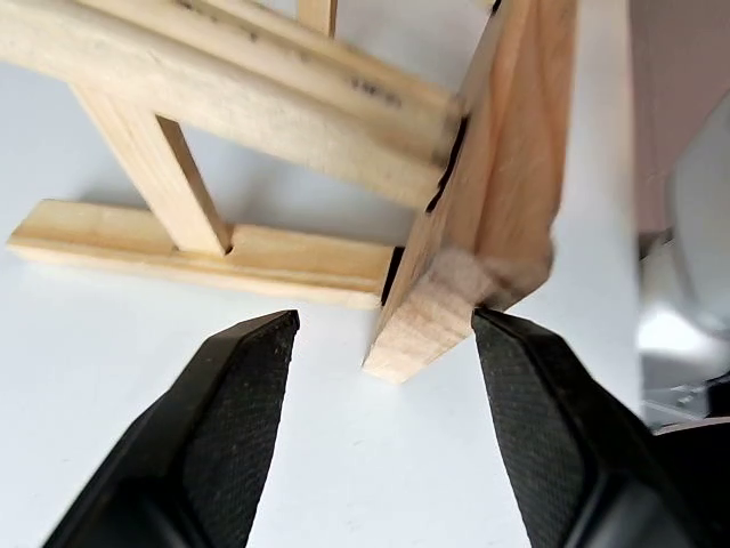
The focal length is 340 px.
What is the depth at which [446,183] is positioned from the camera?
10.1cm

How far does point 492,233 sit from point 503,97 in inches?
1.51

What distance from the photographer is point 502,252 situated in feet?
0.258

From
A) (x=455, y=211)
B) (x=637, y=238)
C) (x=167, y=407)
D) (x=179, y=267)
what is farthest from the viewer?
(x=637, y=238)

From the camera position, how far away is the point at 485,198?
8.2cm

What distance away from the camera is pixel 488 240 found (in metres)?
0.079

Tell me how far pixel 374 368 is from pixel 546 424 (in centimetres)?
11.3

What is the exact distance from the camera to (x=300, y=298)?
0.642ft

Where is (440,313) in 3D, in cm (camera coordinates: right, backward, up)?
(2.0, -10.4, -0.5)

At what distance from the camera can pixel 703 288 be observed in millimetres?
193

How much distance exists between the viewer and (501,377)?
8.0 centimetres

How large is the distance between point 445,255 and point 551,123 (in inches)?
1.83

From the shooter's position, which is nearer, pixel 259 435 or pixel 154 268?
pixel 259 435

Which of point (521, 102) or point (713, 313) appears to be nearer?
point (521, 102)

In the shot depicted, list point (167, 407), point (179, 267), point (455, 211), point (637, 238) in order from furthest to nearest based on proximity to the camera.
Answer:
point (637, 238), point (179, 267), point (455, 211), point (167, 407)

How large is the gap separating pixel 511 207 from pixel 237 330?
69mm

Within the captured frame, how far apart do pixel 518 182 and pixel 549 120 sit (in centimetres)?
2.2

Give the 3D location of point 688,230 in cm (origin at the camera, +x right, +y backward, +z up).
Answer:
(18.2, -20.0, 3.8)

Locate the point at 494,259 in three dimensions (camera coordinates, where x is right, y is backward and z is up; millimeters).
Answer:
(27, -78, 8)

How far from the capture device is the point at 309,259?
194 millimetres

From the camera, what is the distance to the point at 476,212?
0.264ft

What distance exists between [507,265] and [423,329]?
0.044 meters

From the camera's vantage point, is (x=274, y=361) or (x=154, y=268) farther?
(x=154, y=268)
